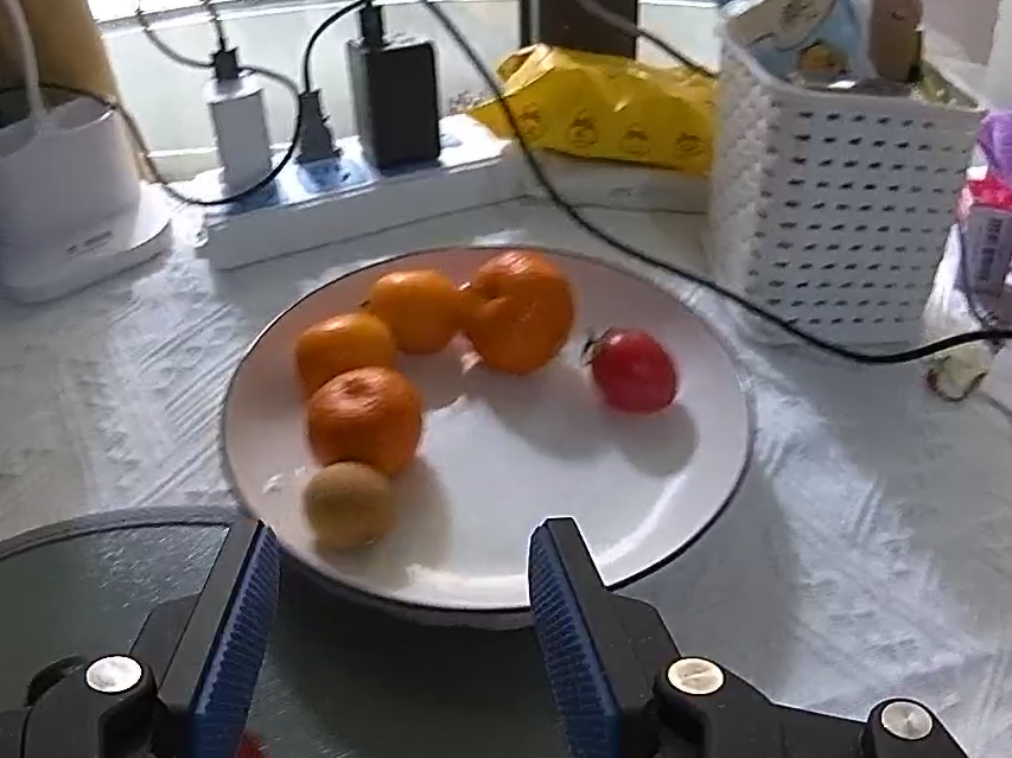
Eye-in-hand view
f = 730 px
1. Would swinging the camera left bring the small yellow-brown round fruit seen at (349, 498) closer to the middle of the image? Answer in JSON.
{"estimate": "yes"}
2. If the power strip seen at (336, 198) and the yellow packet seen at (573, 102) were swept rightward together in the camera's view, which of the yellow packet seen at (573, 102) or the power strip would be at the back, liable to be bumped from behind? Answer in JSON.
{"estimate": "the power strip"}
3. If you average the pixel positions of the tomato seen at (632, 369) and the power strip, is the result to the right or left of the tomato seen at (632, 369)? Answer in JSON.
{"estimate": "left"}
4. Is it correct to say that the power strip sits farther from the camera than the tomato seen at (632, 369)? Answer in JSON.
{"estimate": "yes"}
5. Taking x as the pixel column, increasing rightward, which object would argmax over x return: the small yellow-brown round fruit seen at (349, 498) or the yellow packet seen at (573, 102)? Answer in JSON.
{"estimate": "the yellow packet"}
